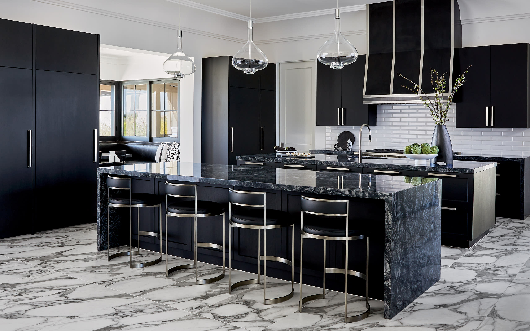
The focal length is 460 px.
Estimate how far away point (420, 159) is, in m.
5.328
